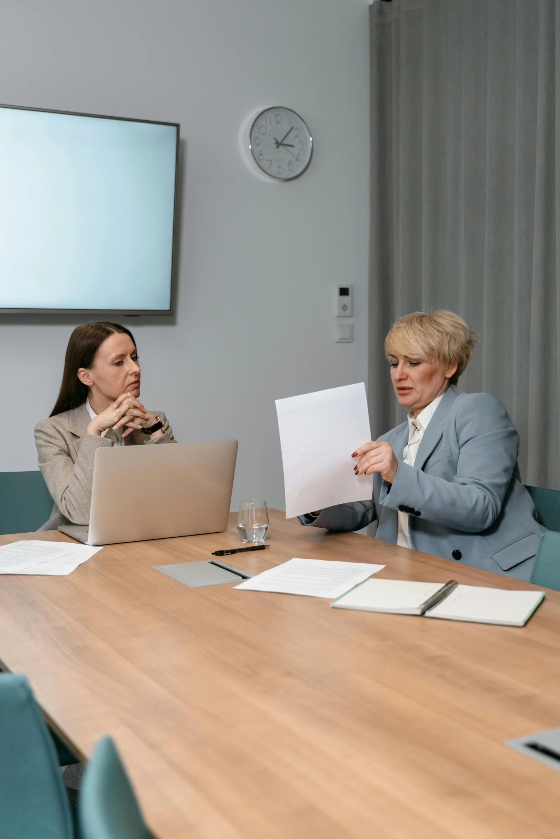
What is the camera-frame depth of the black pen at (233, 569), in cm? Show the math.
Opposite edges: (208, 560), (250, 578)
Physical size across the view ~ 9.5 cm
Size in the image = sqrt((250 - 208)**2 + (578 - 560)**2) = 46 px
Focal length ~ 780 px
Depth = focal length * physical size / size in the image = 780 * 9.5 / 46 = 161.1 cm
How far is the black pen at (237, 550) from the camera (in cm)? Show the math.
Opposite edges: (212, 554), (268, 546)
Physical size across the view ~ 13.1 cm
Size in the image = sqrt((268 - 212)**2 + (554 - 546)**2) = 57 px
Depth = focal length * physical size / size in the image = 780 * 13.1 / 57 = 179.3 cm
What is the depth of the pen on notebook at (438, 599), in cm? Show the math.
Opposite edges: (419, 613), (456, 581)
Physical size across the view ~ 8.8 cm
Size in the image = sqrt((456 - 419)**2 + (613 - 581)**2) = 49 px
Depth = focal length * physical size / size in the image = 780 * 8.8 / 49 = 140.1 cm
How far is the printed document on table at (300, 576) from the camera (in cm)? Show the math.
Opposite edges: (234, 588), (383, 565)
Physical size across the view ~ 30.1 cm
Size in the image = sqrt((383 - 234)**2 + (588 - 565)**2) = 151 px
Depth = focal length * physical size / size in the image = 780 * 30.1 / 151 = 155.5 cm
